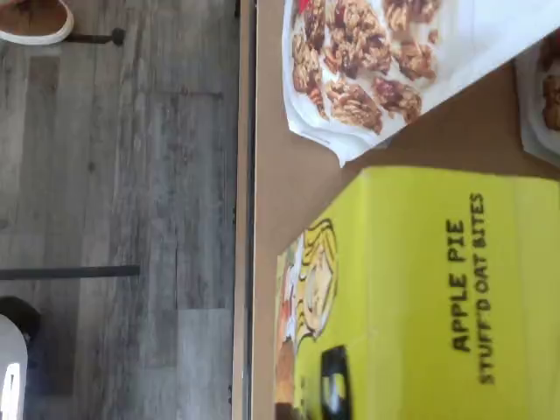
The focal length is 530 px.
Prompt: In the actual world, the spot at pixel [265, 24] is how far from the spot at pixel [370, 91], in centimeters?
Response: ~11.0 cm

Prompt: The spot at pixel [347, 157] is it farther from camera than the spot at pixel [106, 147]? (yes/no)
Response: no

Prompt: the spot at pixel [370, 91] or the spot at pixel [54, 264] nearer to camera
Response: the spot at pixel [370, 91]

Prompt: What is the depth value of the spot at pixel [265, 24], in centimeters?
Response: ~29.4 cm

